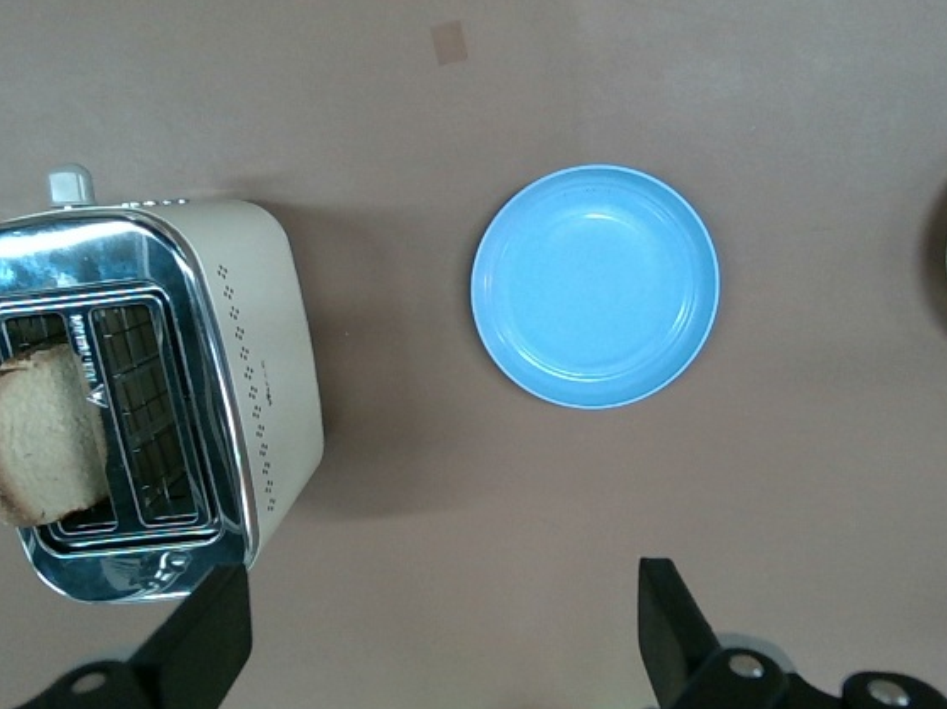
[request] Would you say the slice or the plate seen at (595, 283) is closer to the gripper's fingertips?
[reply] The slice
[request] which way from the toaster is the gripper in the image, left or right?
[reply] Right
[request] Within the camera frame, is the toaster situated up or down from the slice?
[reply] Up
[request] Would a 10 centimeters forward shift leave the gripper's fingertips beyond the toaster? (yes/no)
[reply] No
